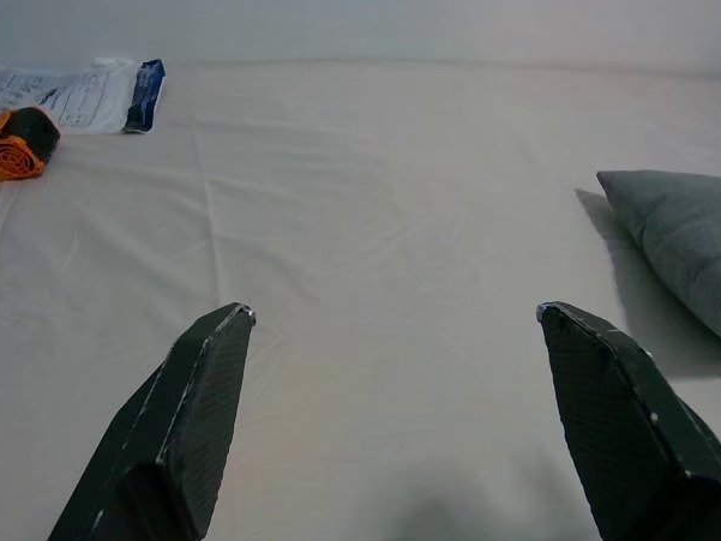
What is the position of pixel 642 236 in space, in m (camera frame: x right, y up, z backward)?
(0.294, 0.035, -0.509)

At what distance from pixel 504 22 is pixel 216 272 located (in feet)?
2.452

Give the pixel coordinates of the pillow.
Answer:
[683,239]

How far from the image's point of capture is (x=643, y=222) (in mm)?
507

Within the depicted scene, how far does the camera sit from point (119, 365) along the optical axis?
43.7cm

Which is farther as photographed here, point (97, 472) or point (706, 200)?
point (706, 200)

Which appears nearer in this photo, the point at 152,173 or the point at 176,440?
the point at 176,440

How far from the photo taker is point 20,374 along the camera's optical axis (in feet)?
1.408

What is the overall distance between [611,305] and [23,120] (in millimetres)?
730

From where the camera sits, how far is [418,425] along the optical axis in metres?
0.402

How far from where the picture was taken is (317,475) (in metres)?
0.374

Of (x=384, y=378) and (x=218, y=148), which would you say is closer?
(x=384, y=378)

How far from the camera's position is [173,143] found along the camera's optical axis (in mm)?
686

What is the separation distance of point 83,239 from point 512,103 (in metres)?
0.688

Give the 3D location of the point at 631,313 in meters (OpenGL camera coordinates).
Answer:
(0.275, -0.044, -0.496)

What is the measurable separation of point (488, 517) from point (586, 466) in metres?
0.312

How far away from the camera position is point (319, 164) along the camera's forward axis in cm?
65.9

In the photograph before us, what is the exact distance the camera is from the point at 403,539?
346 mm
